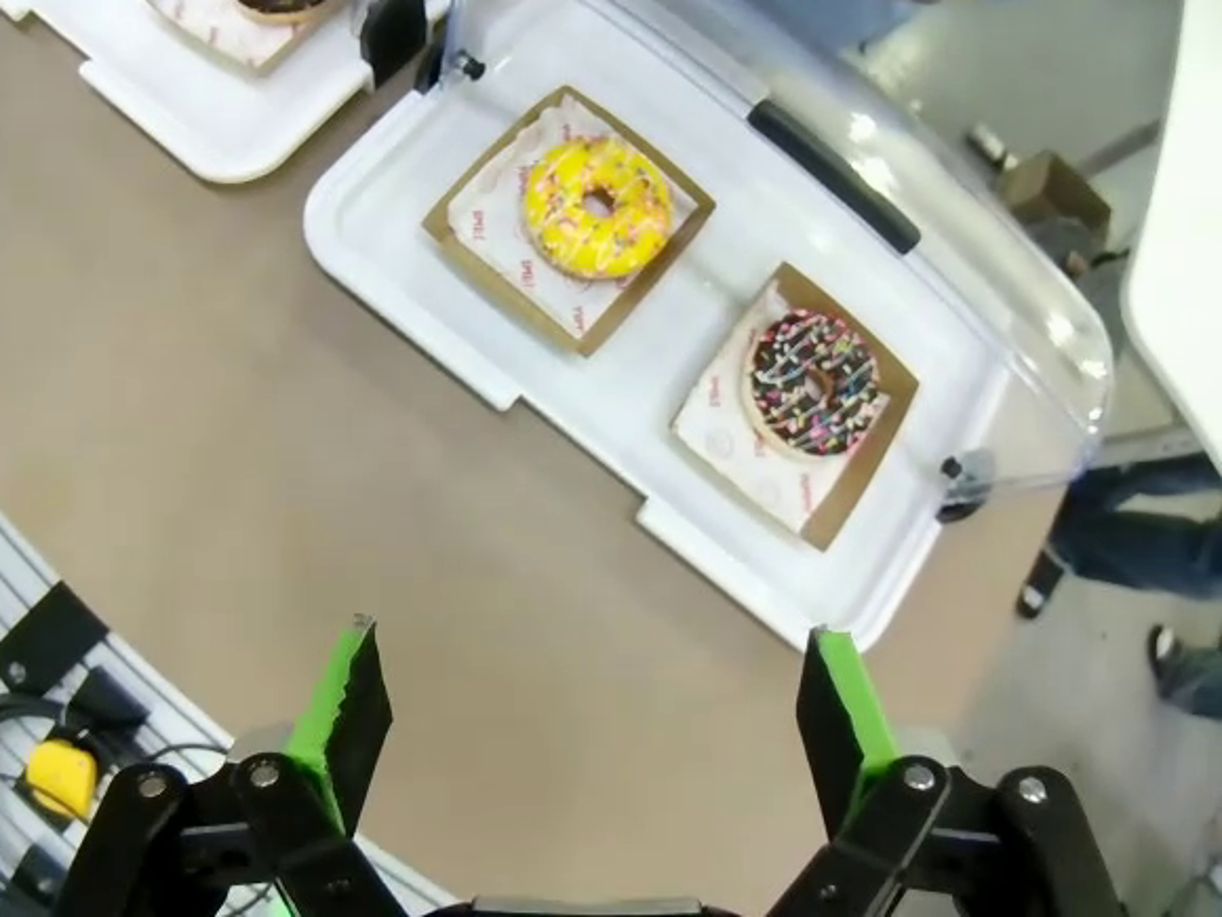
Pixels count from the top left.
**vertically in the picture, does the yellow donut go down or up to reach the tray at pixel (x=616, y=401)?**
Down

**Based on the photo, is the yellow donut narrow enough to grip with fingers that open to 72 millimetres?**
No

